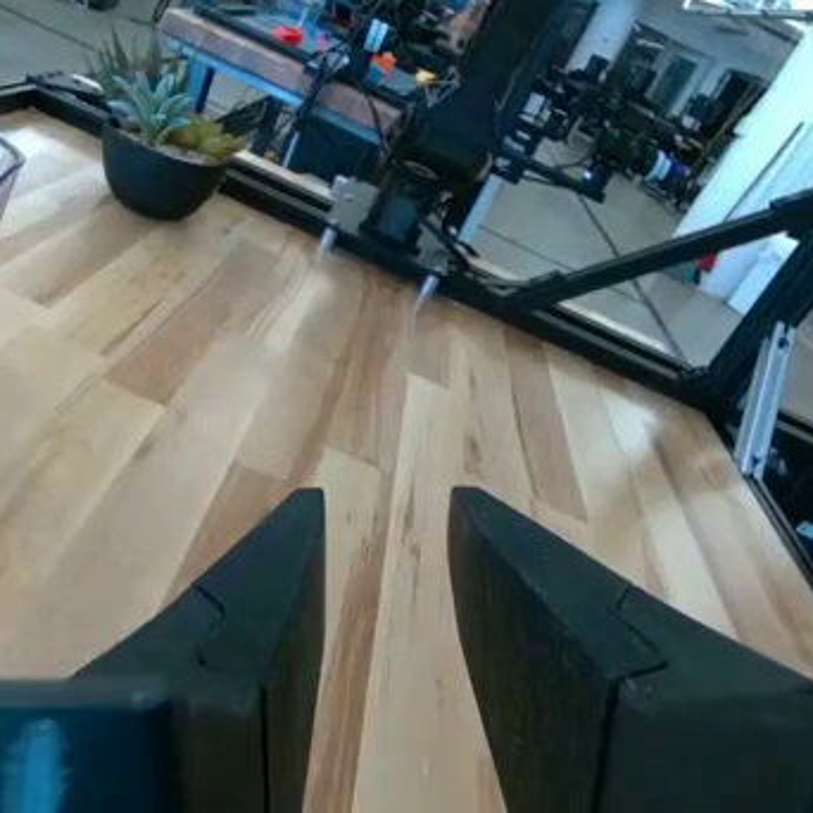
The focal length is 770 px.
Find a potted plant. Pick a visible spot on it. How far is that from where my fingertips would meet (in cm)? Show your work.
Where the fingertips would meet: at (397, 526), depth ≈ 11.0 cm
Potted plant: at (169, 148), depth ≈ 60.4 cm
Forward = object depth - fingertip depth = 60.4 - 11.0 = 49.4 cm
Right of the fingertips ≈ -13.2 cm
Down from the fingertips ≈ -21.0 cm
Distance = sqrt(forward^2 + right^2 + down^2) = sqrt(49.4^2 + (-13.2)^2 + (-21.0)^2) = 55.3 cm
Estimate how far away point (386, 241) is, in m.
0.746
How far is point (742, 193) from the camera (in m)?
3.871
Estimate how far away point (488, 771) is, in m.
0.298
